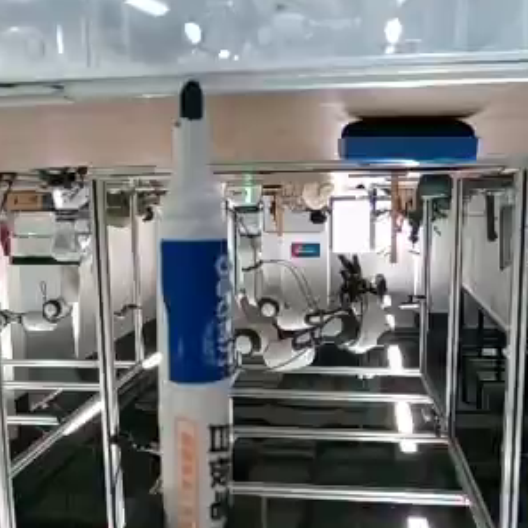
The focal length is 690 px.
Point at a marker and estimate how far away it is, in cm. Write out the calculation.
Location: (192, 224)
Opposite edges: (160, 401), (230, 401)
Span in the image = 230 - 160 = 70 px
Actual span ~ 1.4 cm
Depth = focal length * actual span / span in the image = 690 * 1.4 / 70 = 13.8 cm
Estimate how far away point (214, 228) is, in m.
0.128
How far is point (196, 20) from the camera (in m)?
0.179
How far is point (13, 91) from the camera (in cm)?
26.8
